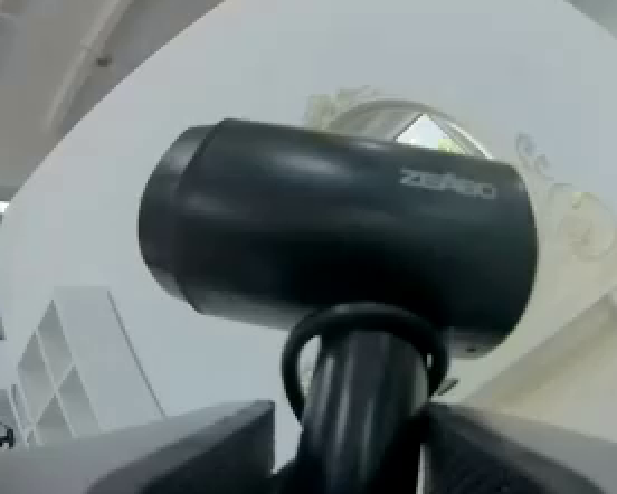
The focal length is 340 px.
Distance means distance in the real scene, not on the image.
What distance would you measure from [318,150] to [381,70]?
2.658 ft

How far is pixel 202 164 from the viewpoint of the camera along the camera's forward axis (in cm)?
11.0

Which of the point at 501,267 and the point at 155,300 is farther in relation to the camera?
the point at 155,300

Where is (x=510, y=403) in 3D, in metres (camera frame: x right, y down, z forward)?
(0.388, 0.314, 0.563)

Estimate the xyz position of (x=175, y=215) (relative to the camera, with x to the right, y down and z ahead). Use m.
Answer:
(-0.043, -0.010, 0.107)

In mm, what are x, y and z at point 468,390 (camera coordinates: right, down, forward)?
(297, 276, 573)

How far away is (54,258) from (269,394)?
1.614 metres

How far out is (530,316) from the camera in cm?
59.9

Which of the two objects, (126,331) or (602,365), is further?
(126,331)

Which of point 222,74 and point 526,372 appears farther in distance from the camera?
point 222,74

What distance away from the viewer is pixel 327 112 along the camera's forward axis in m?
0.831

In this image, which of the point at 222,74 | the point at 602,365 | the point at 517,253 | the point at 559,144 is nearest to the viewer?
the point at 517,253

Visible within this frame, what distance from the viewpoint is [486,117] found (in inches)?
25.57

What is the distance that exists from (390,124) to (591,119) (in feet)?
1.561

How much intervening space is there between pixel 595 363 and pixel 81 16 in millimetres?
5489

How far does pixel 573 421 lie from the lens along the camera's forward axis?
358mm

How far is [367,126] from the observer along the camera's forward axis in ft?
2.758

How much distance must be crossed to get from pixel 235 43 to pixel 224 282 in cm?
122.7

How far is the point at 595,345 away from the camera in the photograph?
0.478 metres

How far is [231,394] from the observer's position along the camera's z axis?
1068mm

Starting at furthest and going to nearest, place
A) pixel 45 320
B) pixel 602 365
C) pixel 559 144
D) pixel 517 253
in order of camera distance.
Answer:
pixel 45 320, pixel 559 144, pixel 602 365, pixel 517 253

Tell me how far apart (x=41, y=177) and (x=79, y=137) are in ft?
1.991

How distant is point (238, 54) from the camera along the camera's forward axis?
1.061 m
